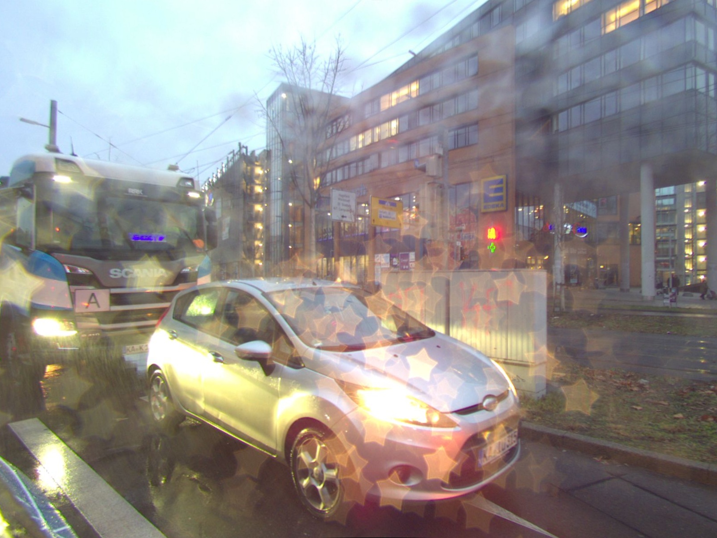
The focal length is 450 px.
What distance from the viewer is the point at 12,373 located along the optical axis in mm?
7167

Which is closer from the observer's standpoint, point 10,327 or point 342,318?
point 342,318

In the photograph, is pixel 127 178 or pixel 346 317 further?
pixel 127 178

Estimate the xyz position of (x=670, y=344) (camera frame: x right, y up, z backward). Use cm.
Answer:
(773, -181, -1071)

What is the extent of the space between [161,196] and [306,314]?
4.27 metres

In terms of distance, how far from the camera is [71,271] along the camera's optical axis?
5.89m

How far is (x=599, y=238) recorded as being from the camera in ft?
210

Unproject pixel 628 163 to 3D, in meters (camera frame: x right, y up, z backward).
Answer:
(20.13, 7.60, -32.35)

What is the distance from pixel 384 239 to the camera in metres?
33.5

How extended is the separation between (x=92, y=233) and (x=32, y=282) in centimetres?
191

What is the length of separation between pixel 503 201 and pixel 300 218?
3626cm

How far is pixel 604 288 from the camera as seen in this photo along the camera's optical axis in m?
44.9

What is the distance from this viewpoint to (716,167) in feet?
109

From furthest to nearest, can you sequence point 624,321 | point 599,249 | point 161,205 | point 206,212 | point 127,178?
point 599,249 → point 624,321 → point 161,205 → point 206,212 → point 127,178

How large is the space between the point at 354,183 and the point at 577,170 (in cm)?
2621

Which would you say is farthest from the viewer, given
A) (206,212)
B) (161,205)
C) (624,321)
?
(624,321)

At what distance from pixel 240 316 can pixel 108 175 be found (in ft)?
11.6

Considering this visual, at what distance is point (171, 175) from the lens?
698cm

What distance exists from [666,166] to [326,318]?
125 ft

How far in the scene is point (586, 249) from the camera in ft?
141

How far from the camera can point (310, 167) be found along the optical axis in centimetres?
818

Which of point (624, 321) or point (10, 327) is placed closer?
point (10, 327)

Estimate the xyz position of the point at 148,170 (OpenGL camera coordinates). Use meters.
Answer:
(-3.09, 1.42, -6.76)
